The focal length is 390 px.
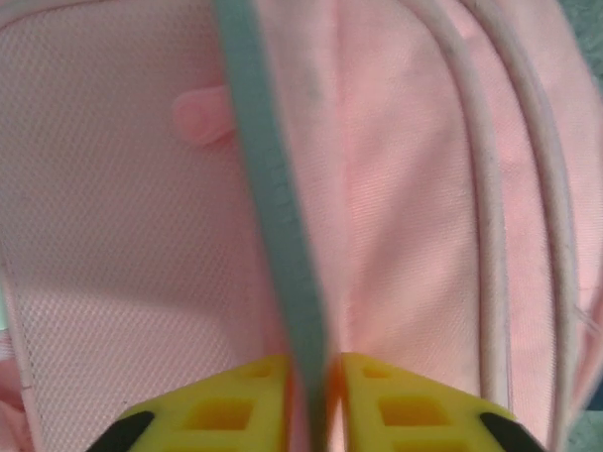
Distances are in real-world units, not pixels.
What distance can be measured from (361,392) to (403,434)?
13 mm

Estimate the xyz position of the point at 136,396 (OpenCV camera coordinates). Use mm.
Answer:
(-45, 46, 105)

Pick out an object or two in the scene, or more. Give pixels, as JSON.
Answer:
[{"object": "backpack", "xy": [434, 188]}]

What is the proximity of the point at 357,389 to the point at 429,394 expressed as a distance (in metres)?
0.01

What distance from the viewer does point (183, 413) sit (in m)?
0.07

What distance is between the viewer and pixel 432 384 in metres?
0.07

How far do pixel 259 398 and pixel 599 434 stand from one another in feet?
1.90

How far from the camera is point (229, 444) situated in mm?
58

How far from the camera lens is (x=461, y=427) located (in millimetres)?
59

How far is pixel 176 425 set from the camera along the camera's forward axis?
61 millimetres

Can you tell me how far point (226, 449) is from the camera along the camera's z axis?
5.7 centimetres

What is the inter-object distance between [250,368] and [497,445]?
4.7cm

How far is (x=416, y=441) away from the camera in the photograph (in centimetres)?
5.8

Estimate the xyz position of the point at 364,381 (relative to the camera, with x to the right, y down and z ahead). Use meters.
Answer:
(0.012, 0.030, 0.075)

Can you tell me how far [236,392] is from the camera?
72 millimetres
